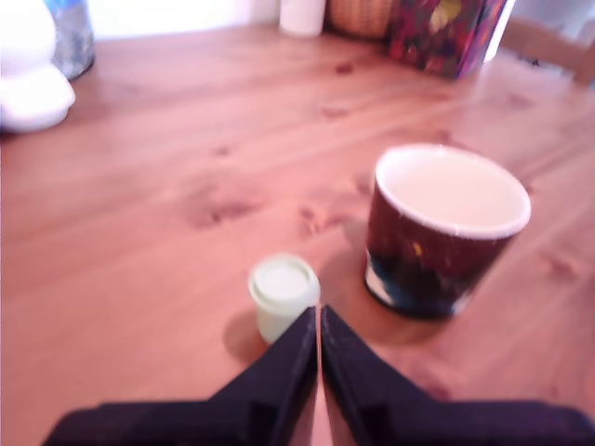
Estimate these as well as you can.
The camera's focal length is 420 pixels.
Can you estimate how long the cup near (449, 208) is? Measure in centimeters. about 10.2 centimeters
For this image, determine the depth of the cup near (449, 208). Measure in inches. about 10.7 inches
